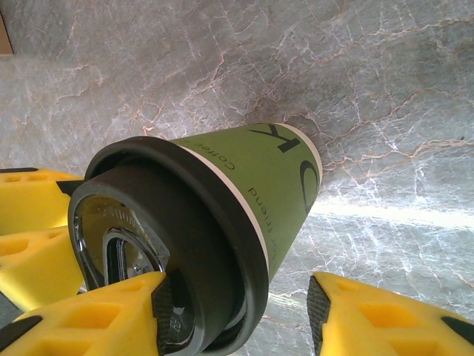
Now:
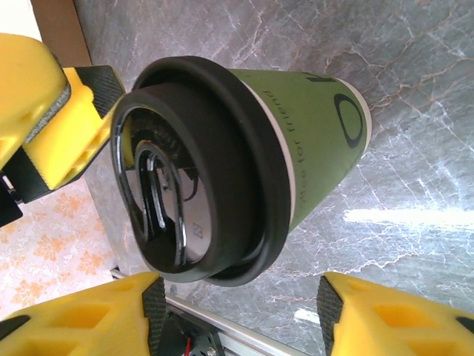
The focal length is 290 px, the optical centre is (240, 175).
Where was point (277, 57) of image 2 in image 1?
[236, 99]
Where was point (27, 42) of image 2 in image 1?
moved
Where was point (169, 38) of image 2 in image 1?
[116, 42]
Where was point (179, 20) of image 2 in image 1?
[130, 27]
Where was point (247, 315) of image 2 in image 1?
hidden
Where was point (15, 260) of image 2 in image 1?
out of view
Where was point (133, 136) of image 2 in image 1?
[98, 223]
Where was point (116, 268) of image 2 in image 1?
hidden
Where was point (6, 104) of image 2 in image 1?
out of view
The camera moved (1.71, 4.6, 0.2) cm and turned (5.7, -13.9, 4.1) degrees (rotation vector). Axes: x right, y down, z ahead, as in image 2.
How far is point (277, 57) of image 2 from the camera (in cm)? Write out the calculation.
Match in image 1: (236, 99)
Lens distortion: small
With the camera's turn undone = (236, 99) rotated by (-5.7, 13.9, -4.1) degrees = (302, 126)
Parallax in y = 126 - 57 = 69 px
Pixels from centre = 126 - 175 = -49 px
Depth = (focal length * move down - pixels from centre * move ahead) / parallax = (290 * 4.6 - (-49) * 0.2) / 69 = (1334 - (-9.8)) / 69 = 1343.8 / 69 = 19.5 cm
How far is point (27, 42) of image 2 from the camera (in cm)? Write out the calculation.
Match in image 1: it moved, so can't triangulate
Estimated depth: about 7.8 cm
